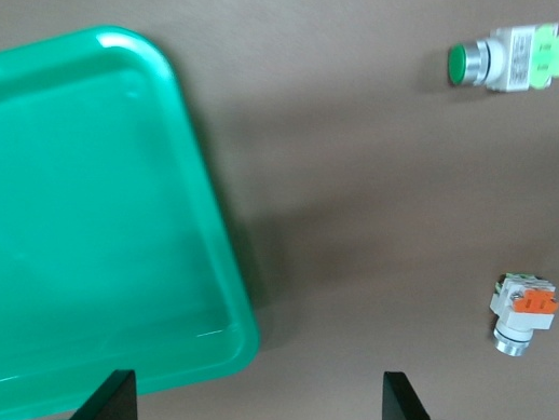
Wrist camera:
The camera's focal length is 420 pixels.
1. What depth does the camera see the spot at pixel x=352, y=239 at?
Depth: 32.5 centimeters.
2. How far does the green tray located at x=208, y=229 lie from the point of view of this shot? It may not be in the frame, in which case answer unknown.
Around 29.1 centimeters.
